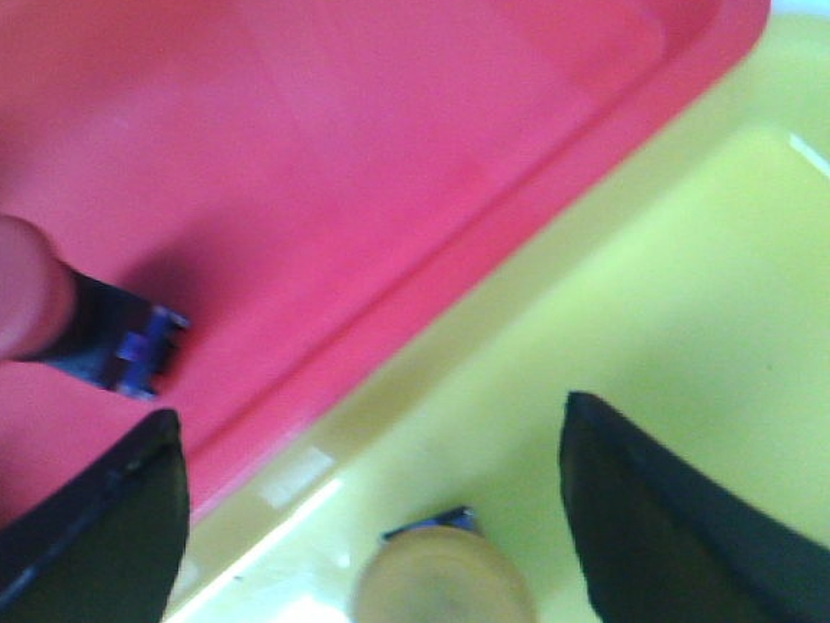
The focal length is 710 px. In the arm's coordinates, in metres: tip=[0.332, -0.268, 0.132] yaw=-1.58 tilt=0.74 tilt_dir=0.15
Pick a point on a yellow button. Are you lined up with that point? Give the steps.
Yellow button: at (442, 583)
Where the gripper would land, going straight down: (435, 495)
Offset right in the image ≈ 0.006 m
Offset up in the image ≈ -0.021 m
Image right, in the arm's axes = (cos(yaw), sin(yaw)) = (cos(-1.58), sin(-1.58)) = (-0.009, -1.000)
Image up, in the arm's axes = (-sin(yaw), cos(yaw)) = (1.000, -0.009)
Move = offset right × image right + offset up × image up = 0.006 × (-0.009, -1.000) + (-0.021) × (1.000, -0.009) = (-0.021, -0.006) m
Goal = tip + move = (0.332, -0.268) + (-0.021, -0.006) = (0.311, -0.274) m
Distance to move = √((-0.021)² + (-0.006)²) = 0.022 m
Lined up (within 0.02 m)? 0.022 ≥ 0.02, so no
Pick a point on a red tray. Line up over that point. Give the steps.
Red tray: at (384, 107)
Where the gripper would land, going straight down: (435, 495)
Offset right in the image ≈ -0.011 m
Offset up in the image ≈ 0.134 m
Image right, in the arm's axes = (cos(yaw), sin(yaw)) = (cos(-1.58), sin(-1.58)) = (-0.009, -1.000)
Image up, in the arm's axes = (-sin(yaw), cos(yaw)) = (1.000, -0.009)
Move = offset right × image right + offset up × image up = -0.011 × (-0.009, -1.000) + 0.134 × (1.000, -0.009) = (0.134, 0.010) m
Goal = tip + move = (0.332, -0.268) + (0.134, 0.010) = (0.466, -0.258) m
Distance to move = √(0.134² + 0.010²) = 0.134 m
Lined up to begin with (within 0.02 m)? 0.134 ≥ 0.02, so no
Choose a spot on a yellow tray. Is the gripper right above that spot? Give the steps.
Yellow tray: at (686, 295)
Where the gripper would land, going straight down: (435, 495)
Offset right in the image ≈ 0.082 m
Offset up in the image ≈ 0.059 m
Image right, in the arm's axes = (cos(yaw), sin(yaw)) = (cos(-1.58), sin(-1.58)) = (-0.009, -1.000)
Image up, in the arm's axes = (-sin(yaw), cos(yaw)) = (1.000, -0.009)
Move = offset right × image right + offset up × image up = 0.082 × (-0.009, -1.000) + 0.059 × (1.000, -0.009) = (0.058, -0.083) m
Goal = tip + move = (0.332, -0.268) + (0.058, -0.083) = (0.390, -0.351) m
Distance to move = √(0.058² + (-0.083)²) = 0.101 m
Lined up (within 0.02 m)? 0.101 ≥ 0.02, so no
